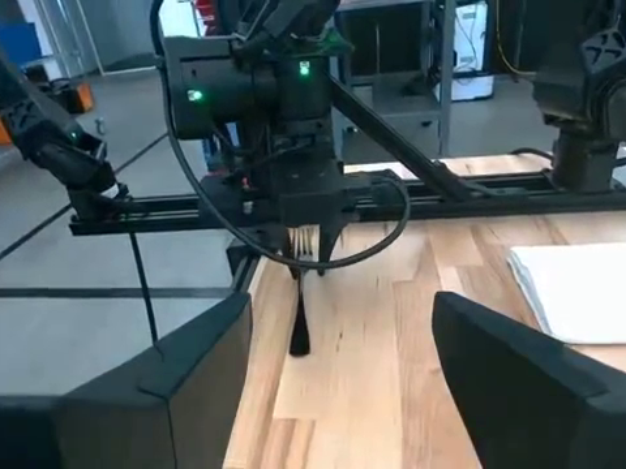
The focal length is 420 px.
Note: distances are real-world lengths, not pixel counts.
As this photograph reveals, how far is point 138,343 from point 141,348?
32mm

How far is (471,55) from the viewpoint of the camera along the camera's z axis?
3740 mm

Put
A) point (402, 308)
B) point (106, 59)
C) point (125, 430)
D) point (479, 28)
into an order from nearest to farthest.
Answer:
point (125, 430) < point (402, 308) < point (479, 28) < point (106, 59)

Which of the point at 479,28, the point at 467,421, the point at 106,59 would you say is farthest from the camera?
the point at 106,59

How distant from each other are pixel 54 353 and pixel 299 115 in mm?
1653

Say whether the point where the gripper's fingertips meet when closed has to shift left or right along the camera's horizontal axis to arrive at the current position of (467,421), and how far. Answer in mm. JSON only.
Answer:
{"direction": "right", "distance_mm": 25}

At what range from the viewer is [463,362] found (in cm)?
8.9

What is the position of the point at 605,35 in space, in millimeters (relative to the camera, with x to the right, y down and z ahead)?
(272, -185, 397)

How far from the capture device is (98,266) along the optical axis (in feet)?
6.735

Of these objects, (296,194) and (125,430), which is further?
(296,194)

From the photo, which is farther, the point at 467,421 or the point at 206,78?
the point at 206,78

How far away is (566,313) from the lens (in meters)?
0.334

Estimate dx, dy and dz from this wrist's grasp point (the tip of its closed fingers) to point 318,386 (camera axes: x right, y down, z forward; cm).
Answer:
(-0.3, 9.1, 19.5)

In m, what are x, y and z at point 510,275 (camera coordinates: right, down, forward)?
(0.180, 0.038, 0.389)

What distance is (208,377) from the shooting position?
7.0 cm

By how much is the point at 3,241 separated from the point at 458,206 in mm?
2705

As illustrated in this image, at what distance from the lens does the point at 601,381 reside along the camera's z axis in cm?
6.2

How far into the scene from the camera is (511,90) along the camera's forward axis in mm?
3783

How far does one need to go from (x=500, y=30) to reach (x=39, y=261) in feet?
12.727

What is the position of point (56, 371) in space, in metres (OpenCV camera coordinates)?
(-0.920, 0.494, 1.471)

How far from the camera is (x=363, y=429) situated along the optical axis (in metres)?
0.271

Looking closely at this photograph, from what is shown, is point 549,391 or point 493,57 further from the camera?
point 493,57

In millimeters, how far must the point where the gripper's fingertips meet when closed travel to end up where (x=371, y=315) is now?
262

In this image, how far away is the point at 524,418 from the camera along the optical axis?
0.230 ft

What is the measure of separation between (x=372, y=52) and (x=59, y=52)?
3182mm

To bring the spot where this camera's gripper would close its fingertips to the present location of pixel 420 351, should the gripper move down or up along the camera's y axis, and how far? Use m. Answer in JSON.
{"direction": "down", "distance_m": 0.070}

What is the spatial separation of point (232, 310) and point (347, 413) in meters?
0.222
